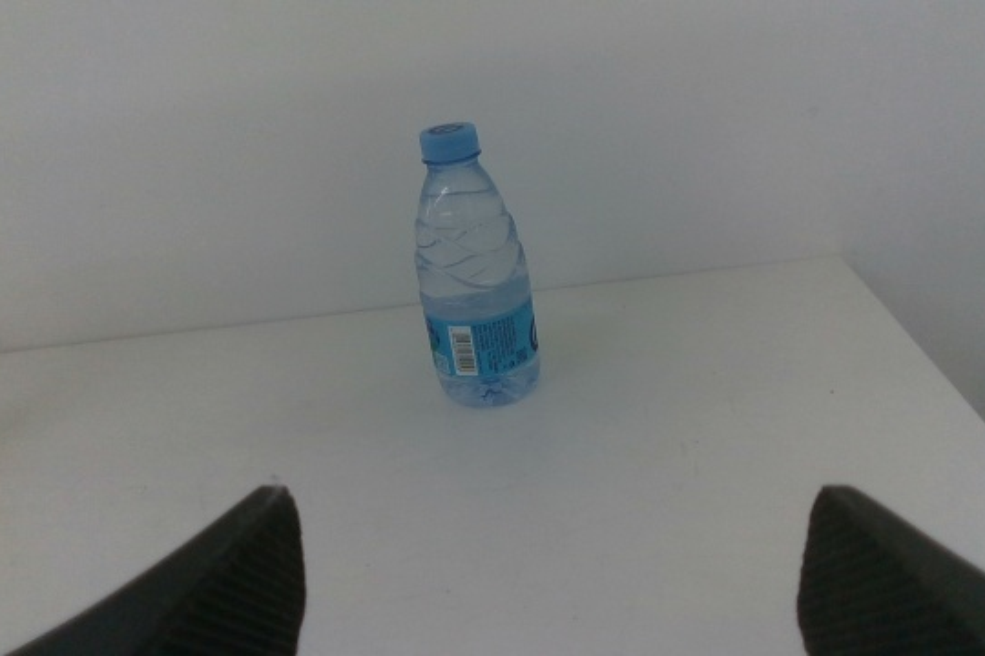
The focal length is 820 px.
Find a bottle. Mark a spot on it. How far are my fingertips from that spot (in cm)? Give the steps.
Where the fingertips would meet: at (554, 547), depth ≈ 11.9 cm
Bottle: at (469, 254), depth ≈ 45.2 cm
Ahead = object depth - fingertip depth = 45.2 - 11.9 = 33.3 cm
Right of the fingertips ≈ -2.8 cm
Down from the fingertips ≈ -7.2 cm
Distance = sqrt(ahead^2 + right^2 + down^2) = sqrt(33.3^2 + (-2.8)^2 + (-7.2)^2) = 34.2 cm
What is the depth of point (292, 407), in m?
0.530
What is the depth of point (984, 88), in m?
0.564
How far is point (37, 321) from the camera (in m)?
0.685
